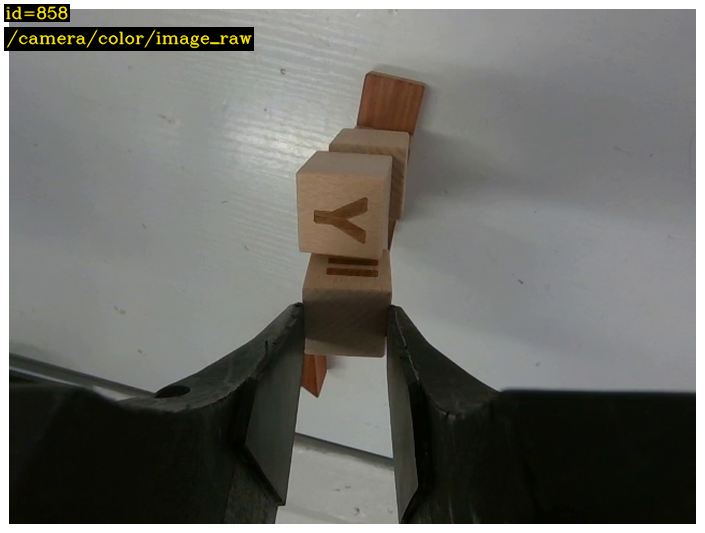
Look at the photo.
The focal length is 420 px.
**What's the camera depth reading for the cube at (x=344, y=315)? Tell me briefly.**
About 14.7cm.

